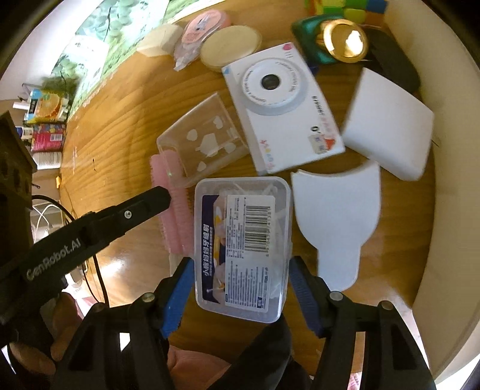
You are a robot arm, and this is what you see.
Say the depth of the barcode label located at 249,228. Measure in mm.
102 millimeters
Judging by the image, how wide do you think the barcode label located at 249,228 is? Measure in mm.
26 millimeters
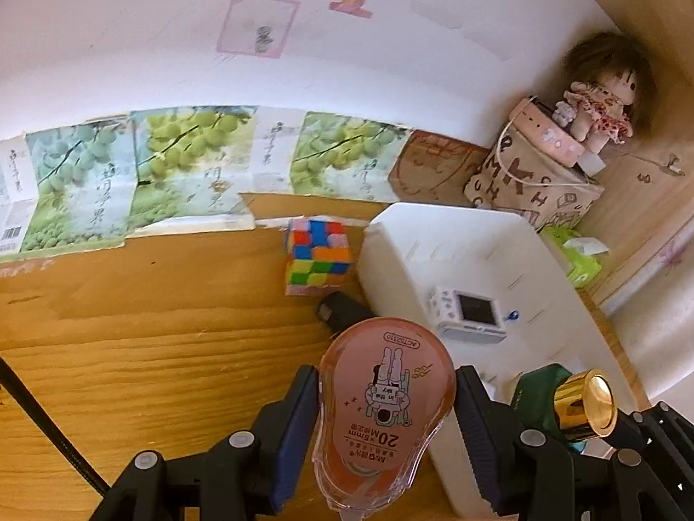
Say the depth of the doll located at 609,97. Measure in mm.
386 millimeters
Judging by the image, how wide do you think the multicoloured puzzle cube is? Measure in mm.
60 millimeters
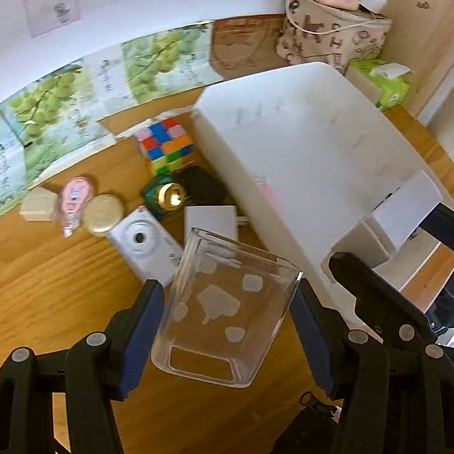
Say the depth of the colour cube. Measure in mm.
311 millimeters
Judging by the image, how wide do you think the colour cube is? Measure in mm.
60 millimeters
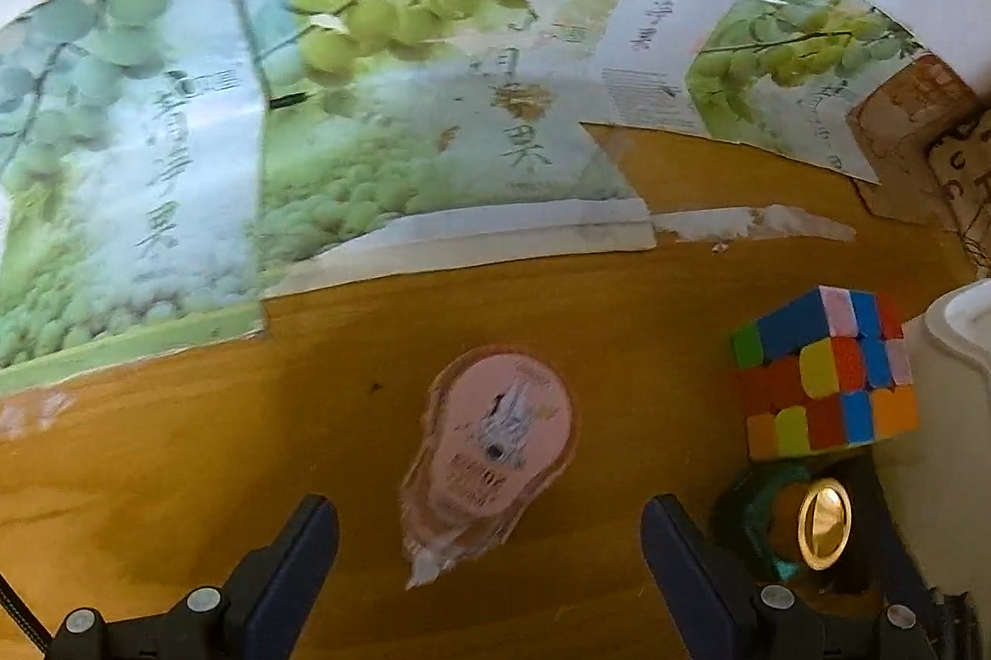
Say the depth of the pink teardrop-shaped correction tape. Measure in mm.
140 millimeters
Judging by the image, how wide do you think the pink teardrop-shaped correction tape is? Measure in mm.
39 millimeters
